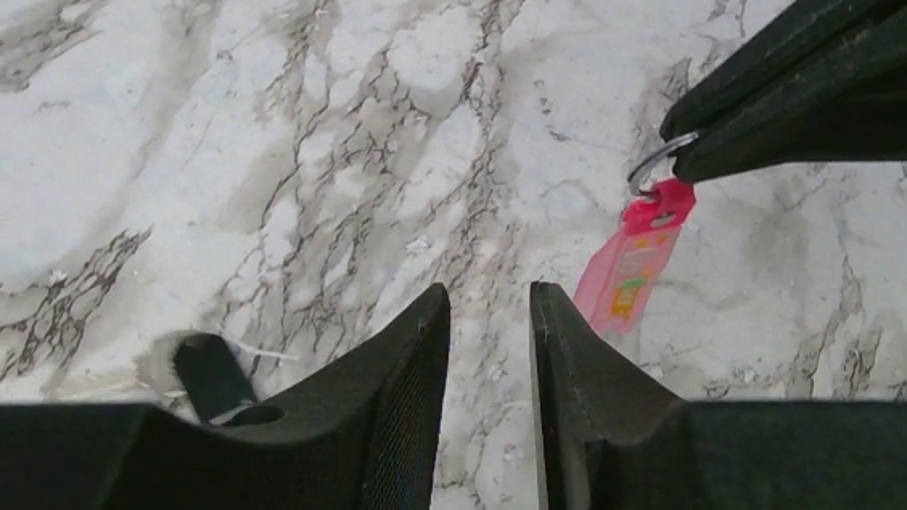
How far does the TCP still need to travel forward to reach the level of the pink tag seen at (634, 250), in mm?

The pink tag seen at (634, 250): 26 millimetres.

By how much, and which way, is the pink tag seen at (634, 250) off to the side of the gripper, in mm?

Estimate: 40 millimetres right.

